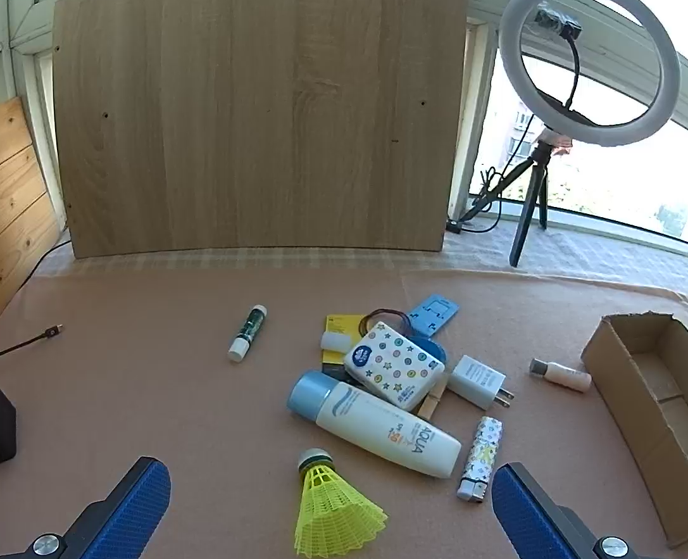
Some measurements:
farther from camera (the point at (82, 106) vs the yellow plastic shuttlecock at (333, 507)) - the point at (82, 106)
farther from camera (the point at (2, 400) vs the point at (355, 81)) - the point at (355, 81)
farther from camera (the point at (73, 190) vs the point at (435, 504)) - the point at (73, 190)
distance camera to the point at (101, 445) - 26.7 centimeters
sensor-to-point at (514, 460) distance - 28.7 centimeters
measured distance the yellow plastic shuttlecock at (333, 507) to the point at (435, 504) - 10.1 centimeters
Distance (the point at (2, 400), the point at (514, 460)) - 48.7 centimeters
